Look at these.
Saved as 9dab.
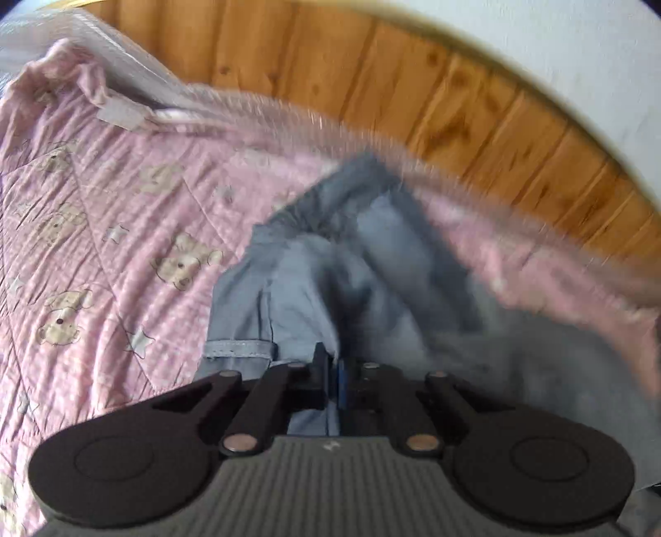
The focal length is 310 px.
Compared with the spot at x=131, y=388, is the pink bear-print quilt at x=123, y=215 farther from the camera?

yep

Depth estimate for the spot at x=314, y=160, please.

37.6 cm

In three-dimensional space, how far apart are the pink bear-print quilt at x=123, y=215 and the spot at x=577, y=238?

66.5 cm

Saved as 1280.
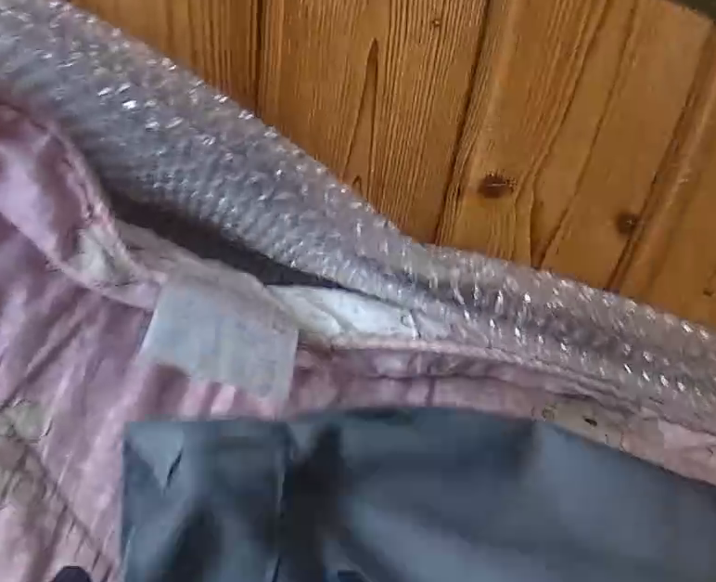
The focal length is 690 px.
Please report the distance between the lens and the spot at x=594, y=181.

29.1 cm

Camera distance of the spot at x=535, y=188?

29.9 cm

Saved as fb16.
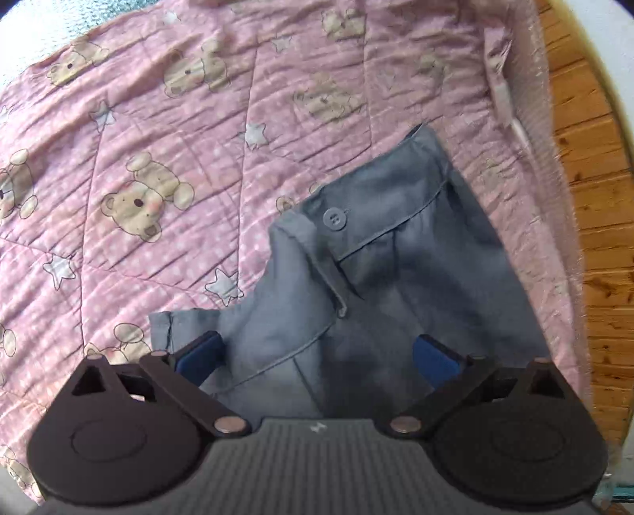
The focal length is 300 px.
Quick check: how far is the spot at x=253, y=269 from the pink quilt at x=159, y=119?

14.1 cm

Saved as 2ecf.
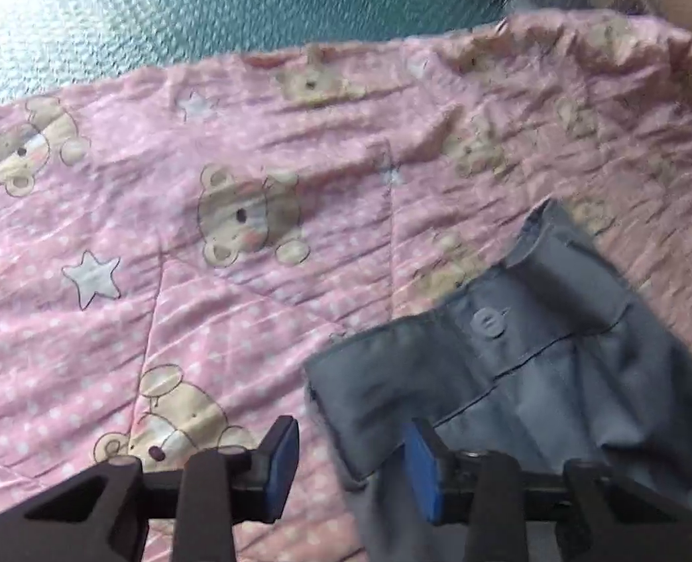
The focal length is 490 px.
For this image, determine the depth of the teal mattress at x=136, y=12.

28.8 cm

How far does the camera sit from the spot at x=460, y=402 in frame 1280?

31.5 cm

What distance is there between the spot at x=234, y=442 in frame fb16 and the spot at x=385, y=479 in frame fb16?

3.2 cm

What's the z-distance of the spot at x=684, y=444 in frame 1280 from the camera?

32.4 cm

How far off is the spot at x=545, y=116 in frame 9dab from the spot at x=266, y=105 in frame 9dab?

36.0 cm

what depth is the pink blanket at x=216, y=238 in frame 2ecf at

23.3 cm

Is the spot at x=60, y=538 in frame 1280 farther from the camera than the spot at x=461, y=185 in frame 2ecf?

nope

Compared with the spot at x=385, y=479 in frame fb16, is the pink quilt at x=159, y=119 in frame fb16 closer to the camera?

nope

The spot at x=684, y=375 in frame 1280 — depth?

30.1 cm

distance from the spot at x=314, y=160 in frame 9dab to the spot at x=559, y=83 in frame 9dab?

35.4 cm

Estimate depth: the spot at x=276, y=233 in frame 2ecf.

25.0 cm

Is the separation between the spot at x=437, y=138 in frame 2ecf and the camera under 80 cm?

yep

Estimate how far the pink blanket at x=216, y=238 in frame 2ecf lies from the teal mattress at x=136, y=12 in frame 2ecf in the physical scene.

20.0 cm

